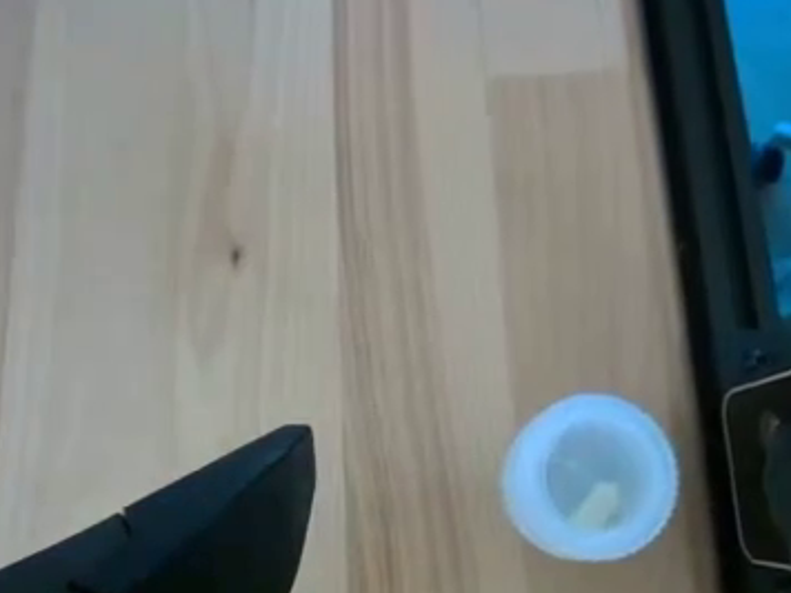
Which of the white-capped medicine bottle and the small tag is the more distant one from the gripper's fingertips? The small tag.
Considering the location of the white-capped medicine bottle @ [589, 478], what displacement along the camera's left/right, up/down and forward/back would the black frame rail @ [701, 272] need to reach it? 45 mm to the left, 47 mm down and 73 mm back.
